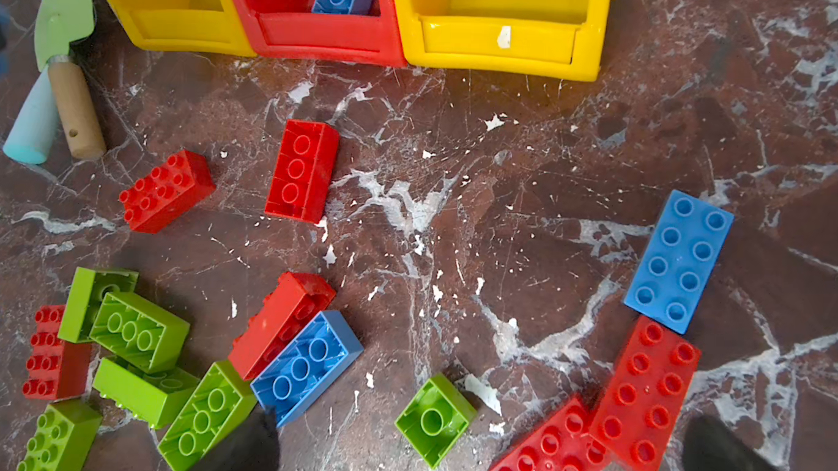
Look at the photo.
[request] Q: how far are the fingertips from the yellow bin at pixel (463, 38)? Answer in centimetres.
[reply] 20.6
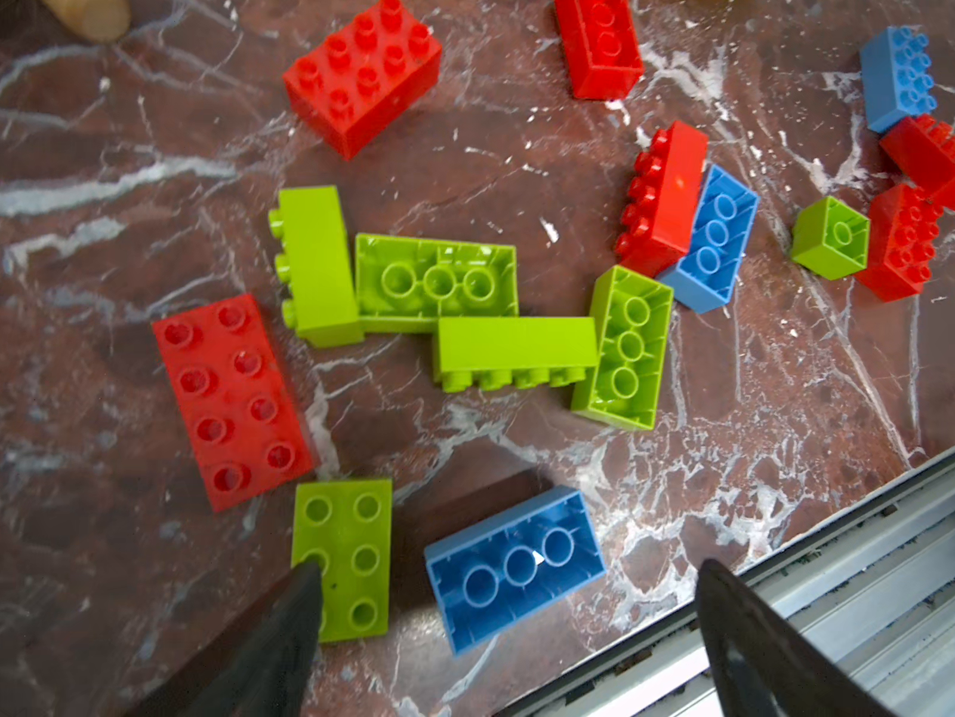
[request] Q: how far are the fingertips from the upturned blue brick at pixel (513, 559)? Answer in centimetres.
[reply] 6.9
